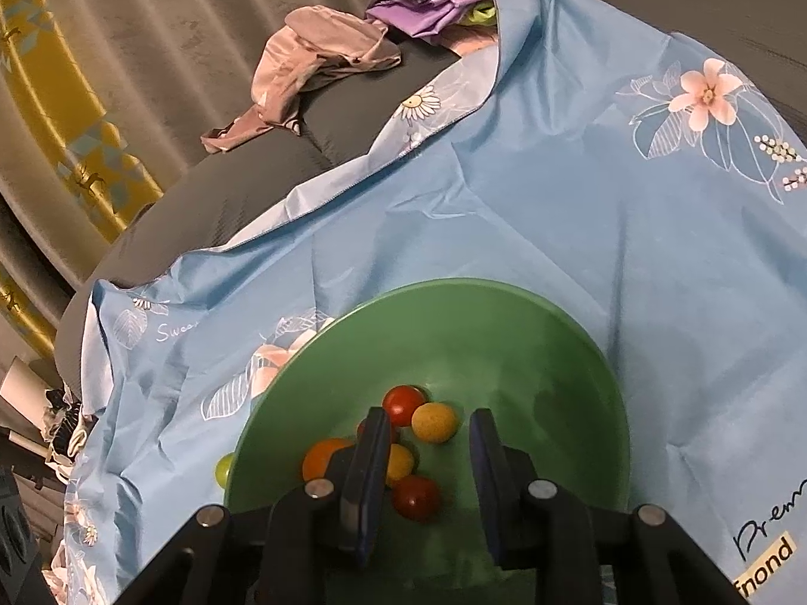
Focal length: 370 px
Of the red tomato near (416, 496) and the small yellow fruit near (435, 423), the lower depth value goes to the red tomato.
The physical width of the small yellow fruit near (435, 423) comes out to 2.9 centimetres.
